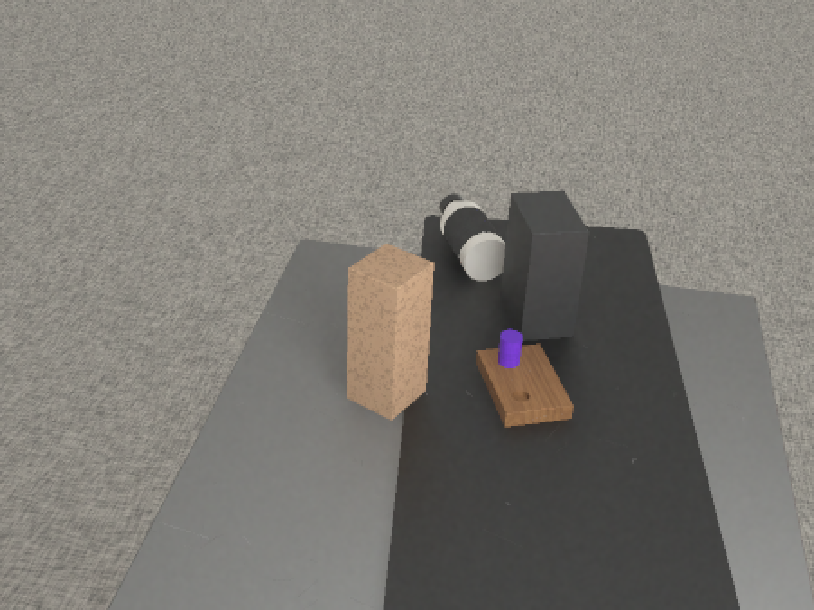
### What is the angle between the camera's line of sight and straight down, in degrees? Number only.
56

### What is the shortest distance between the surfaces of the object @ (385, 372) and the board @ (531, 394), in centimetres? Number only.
5.8

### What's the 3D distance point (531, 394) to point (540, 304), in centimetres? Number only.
10.9

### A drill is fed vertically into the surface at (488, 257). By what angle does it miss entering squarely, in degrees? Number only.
90

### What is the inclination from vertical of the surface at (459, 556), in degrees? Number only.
90

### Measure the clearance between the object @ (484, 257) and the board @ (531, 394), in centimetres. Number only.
13.7

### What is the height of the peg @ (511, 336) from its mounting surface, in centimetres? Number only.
2.9

